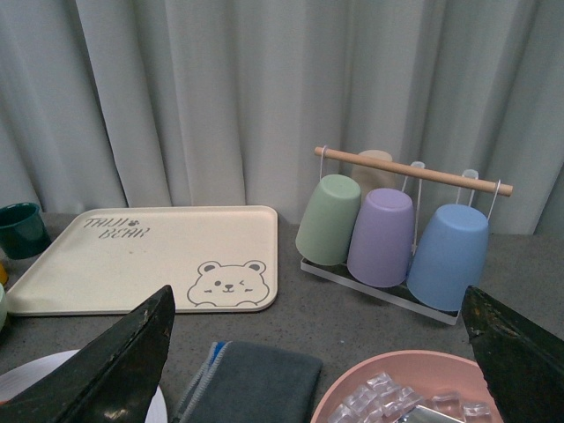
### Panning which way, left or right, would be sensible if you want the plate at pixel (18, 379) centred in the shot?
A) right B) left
B

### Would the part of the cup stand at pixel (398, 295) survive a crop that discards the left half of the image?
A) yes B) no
A

